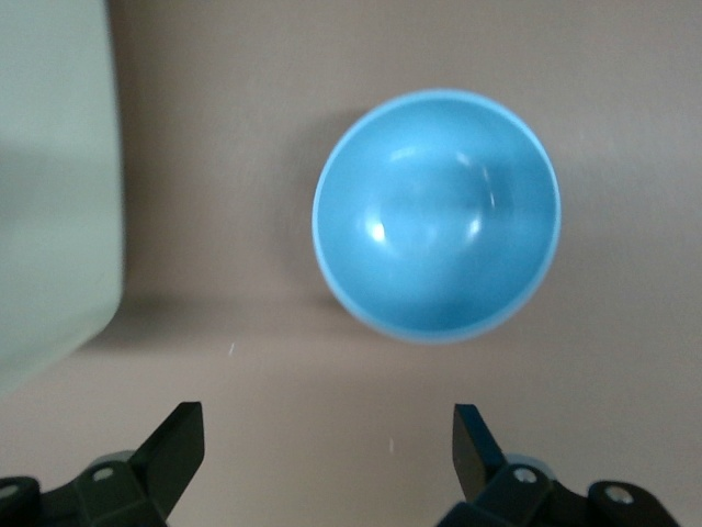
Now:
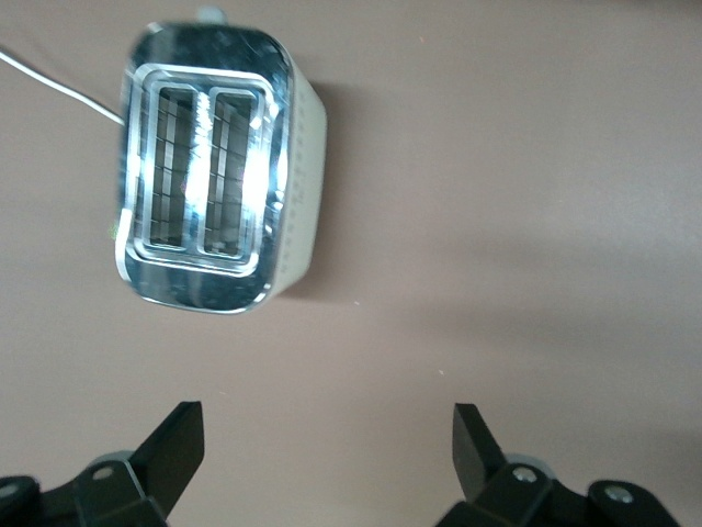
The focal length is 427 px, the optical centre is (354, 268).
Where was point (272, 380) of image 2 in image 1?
hidden
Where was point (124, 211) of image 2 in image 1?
out of view
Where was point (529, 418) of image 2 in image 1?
hidden
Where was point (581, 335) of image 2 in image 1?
[628, 361]
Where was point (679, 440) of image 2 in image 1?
out of view
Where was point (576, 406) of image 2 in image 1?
[619, 473]
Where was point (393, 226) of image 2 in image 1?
[283, 200]
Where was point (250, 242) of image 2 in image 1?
out of view
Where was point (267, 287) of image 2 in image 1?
out of view
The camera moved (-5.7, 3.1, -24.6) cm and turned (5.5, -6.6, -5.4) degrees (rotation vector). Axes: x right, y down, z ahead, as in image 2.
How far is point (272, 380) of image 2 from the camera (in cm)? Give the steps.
In image 1: hidden, so can't triangulate
Depth by eye ≈ 55.9 cm
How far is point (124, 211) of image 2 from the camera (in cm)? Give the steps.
In image 1: out of view, so can't triangulate
Depth by eye ≈ 36.5 cm
